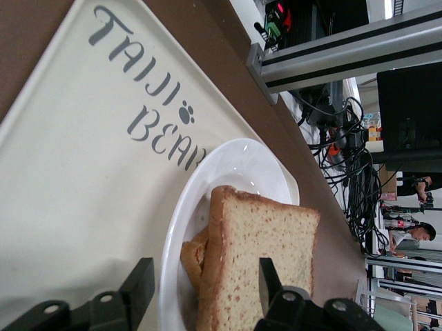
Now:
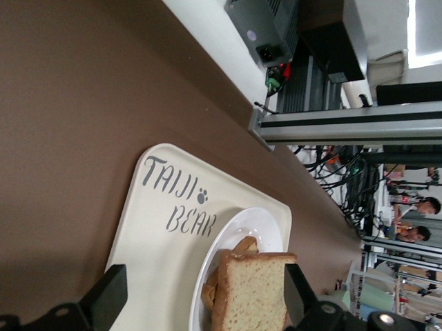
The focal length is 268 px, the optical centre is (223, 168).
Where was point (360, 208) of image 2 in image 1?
[363, 220]
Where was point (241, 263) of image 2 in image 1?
[244, 205]
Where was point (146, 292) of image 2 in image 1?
[83, 225]
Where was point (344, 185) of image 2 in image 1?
[347, 187]
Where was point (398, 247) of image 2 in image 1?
[403, 264]
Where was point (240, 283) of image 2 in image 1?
[243, 236]
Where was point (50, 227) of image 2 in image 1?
out of view
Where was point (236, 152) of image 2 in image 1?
[232, 82]
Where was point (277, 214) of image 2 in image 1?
hidden
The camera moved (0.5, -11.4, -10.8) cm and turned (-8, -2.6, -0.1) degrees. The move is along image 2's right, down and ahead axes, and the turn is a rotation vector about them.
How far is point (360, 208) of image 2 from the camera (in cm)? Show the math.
Same point in image 1: (363, 220)
Lens distortion: small
Without the rotation = (363, 220) rotated by (8, 2.6, 0.1) degrees = (376, 183)
Disparity in y = 183 - 208 = -25 px
Pixels from centre = 183 - 168 = 15 px
Depth = (focal length × move down - pixels from centre × move ahead) / disparity = (268 × (-11.4) - 15 × (-10.8)) / (-25) = (-3055.2 - (-162)) / (-25) = -2893.2 / (-25) = 115.7 cm
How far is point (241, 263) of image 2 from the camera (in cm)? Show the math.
Same point in image 1: (244, 205)
Lens distortion: small
Without the rotation = (244, 205) rotated by (8, 2.6, 0.1) degrees = (256, 167)
Disparity in y = 167 - 263 = -96 px
Pixels from centre = 167 - 168 = -1 px
Depth = (focal length × move down - pixels from centre × move ahead) / disparity = (268 × (-11.4) - (-1) × (-10.8)) / (-96) = (-3055.2 - 10.8) / (-96) = -3066 / (-96) = 31.9 cm
